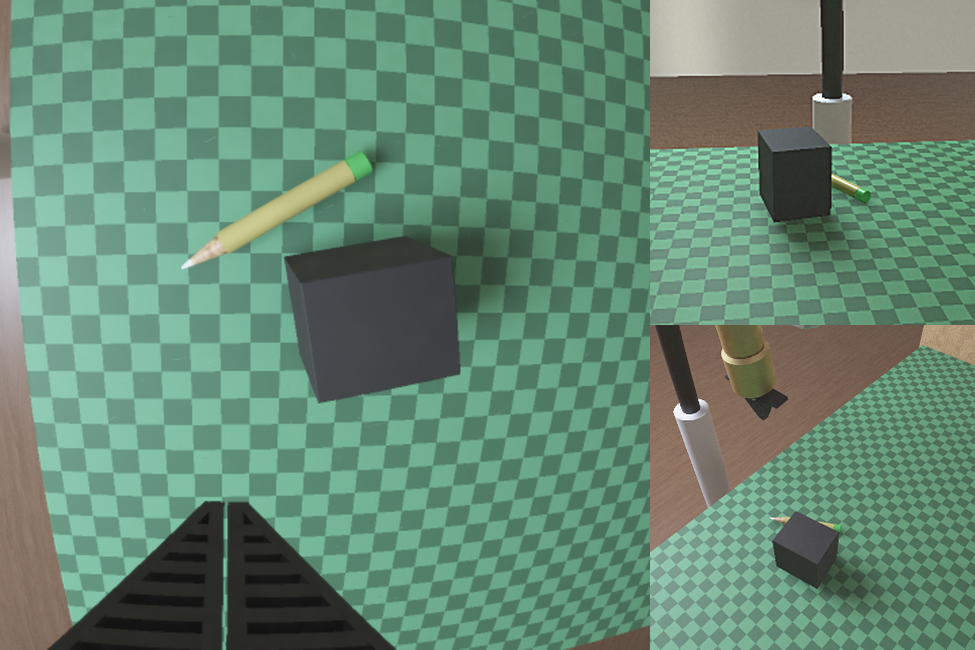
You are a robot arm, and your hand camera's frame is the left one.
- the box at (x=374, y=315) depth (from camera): 32.5cm
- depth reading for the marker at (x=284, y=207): 37.3cm
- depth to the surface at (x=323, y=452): 44.6cm
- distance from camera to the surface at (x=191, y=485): 43.7cm
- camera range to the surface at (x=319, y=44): 36.3cm
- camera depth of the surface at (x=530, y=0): 37.7cm
